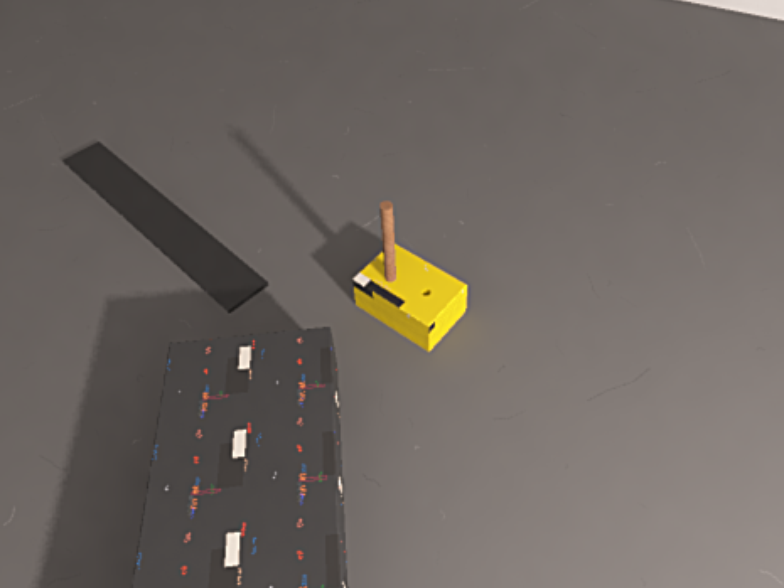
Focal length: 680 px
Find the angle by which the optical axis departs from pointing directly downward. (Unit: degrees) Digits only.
38
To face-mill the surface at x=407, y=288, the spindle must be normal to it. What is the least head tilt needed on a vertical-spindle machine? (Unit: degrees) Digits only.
0
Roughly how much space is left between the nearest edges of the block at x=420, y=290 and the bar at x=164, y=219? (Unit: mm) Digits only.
64
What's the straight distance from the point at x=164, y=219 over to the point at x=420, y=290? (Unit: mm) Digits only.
215
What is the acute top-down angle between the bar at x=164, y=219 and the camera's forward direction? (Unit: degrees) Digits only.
43
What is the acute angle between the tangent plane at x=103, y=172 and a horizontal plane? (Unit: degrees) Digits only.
0
